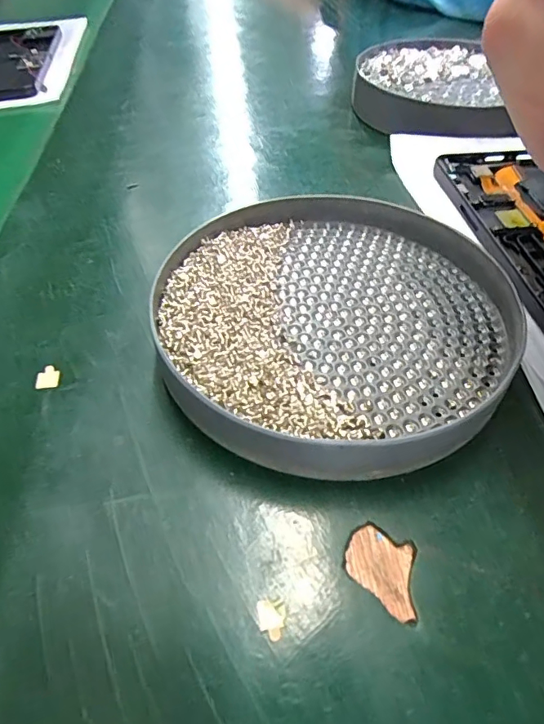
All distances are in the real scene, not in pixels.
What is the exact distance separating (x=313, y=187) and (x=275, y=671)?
20.2 centimetres

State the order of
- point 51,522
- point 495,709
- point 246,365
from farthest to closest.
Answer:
point 246,365 > point 51,522 > point 495,709

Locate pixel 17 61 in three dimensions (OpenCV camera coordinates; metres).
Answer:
(-0.203, -0.241, 0.389)

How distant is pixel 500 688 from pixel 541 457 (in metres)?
0.062

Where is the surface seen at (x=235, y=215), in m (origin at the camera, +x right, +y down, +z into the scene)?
(-0.014, -0.057, 0.187)

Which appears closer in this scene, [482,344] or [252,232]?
[482,344]

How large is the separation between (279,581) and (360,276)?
108 mm

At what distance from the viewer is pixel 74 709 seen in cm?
9.8

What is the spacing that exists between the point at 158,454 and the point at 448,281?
4.60 inches

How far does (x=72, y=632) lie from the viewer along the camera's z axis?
0.348 ft

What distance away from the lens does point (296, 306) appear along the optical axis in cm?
16.6

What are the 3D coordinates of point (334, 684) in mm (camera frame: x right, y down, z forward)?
(13, 66, 101)

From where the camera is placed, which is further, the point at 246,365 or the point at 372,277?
the point at 372,277

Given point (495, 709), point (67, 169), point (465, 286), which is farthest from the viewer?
point (67, 169)

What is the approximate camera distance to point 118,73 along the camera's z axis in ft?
1.125

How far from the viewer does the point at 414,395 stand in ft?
0.461

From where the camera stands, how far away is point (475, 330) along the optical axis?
6.26 inches

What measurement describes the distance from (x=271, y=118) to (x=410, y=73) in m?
0.093

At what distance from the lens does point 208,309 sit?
158 mm

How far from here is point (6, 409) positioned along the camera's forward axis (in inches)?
5.71

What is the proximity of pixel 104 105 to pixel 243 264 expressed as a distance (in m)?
0.204

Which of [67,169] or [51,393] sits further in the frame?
[67,169]

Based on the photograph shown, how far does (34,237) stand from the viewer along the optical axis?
206 millimetres
